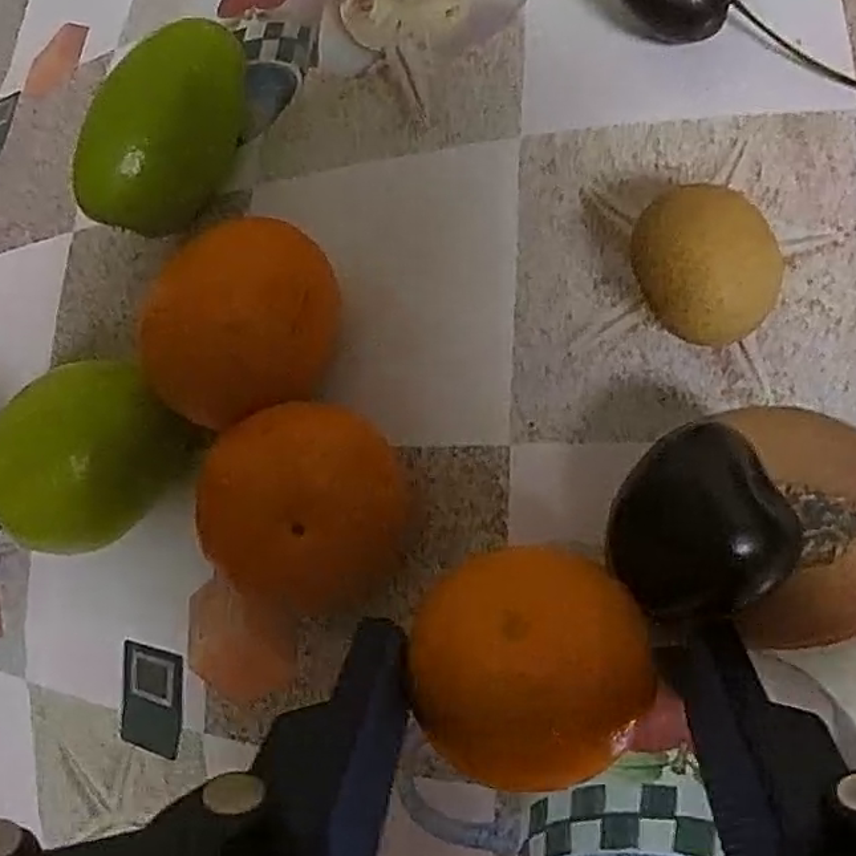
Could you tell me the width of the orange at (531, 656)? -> 1.4 in.
